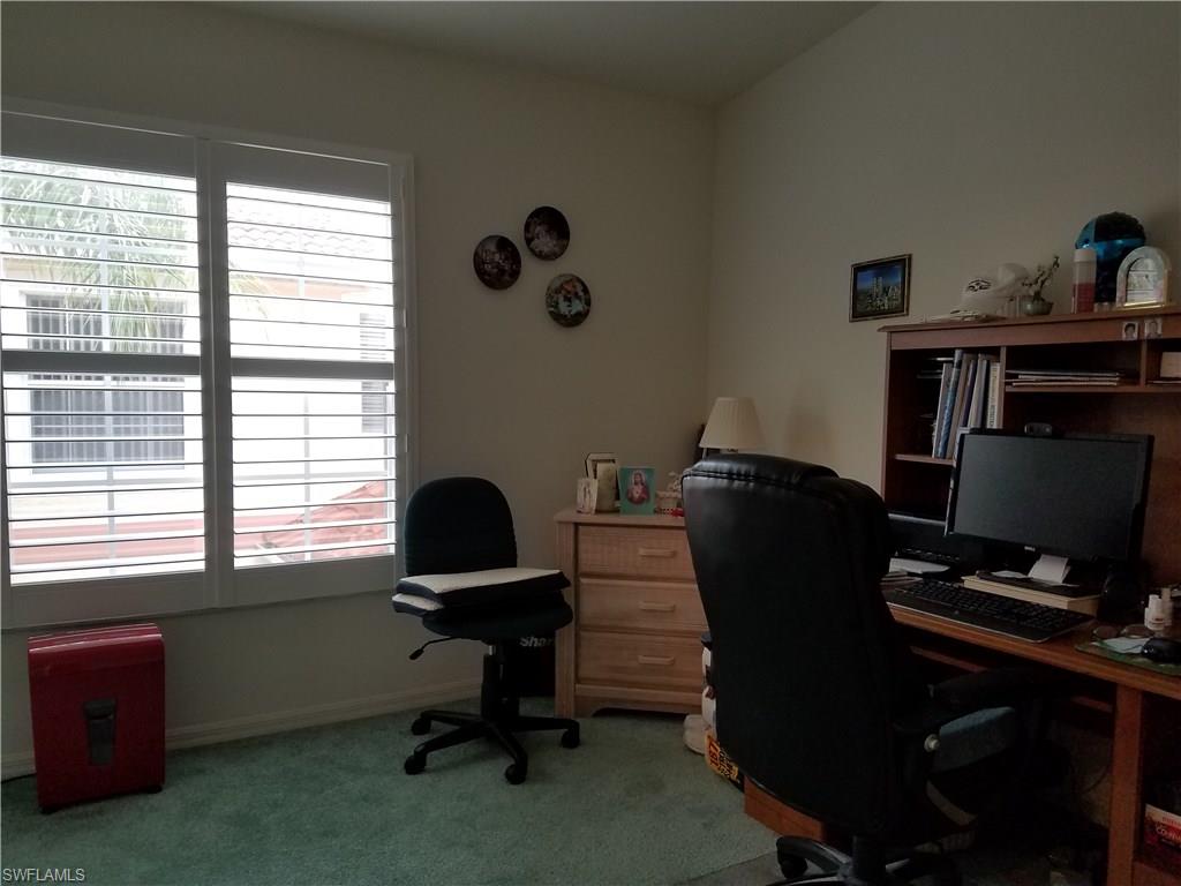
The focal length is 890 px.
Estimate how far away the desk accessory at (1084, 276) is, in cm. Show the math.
Edges: (1085, 247), (1084, 312)
Physical size ≈ 16.9 cm
Apparent size = sqrt((1085 - 1084)^2 + (312 - 247)^2) = 65 px
Depth = focal length * physical size / apparent size = 890 * 16.9 / 65 = 231.4 cm
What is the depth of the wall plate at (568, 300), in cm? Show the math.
Edges: (568, 273), (568, 328)
Physical size ≈ 22.8 cm
Apparent size = 328 - 273 = 55 px
Depth = focal length * physical size / apparent size = 890 * 22.8 / 55 = 368.9 cm
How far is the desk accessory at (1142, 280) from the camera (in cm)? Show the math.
Edges: (1142, 246), (1142, 307)
Physical size ≈ 15.1 cm
Apparent size = 307 - 246 = 61 px
Depth = focal length * physical size / apparent size = 890 * 15.1 / 61 = 220.3 cm
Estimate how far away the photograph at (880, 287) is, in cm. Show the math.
Edges: (880, 258), (880, 319)
Physical size ≈ 22.5 cm
Apparent size = 319 - 258 = 61 px
Depth = focal length * physical size / apparent size = 890 * 22.5 / 61 = 328.3 cm
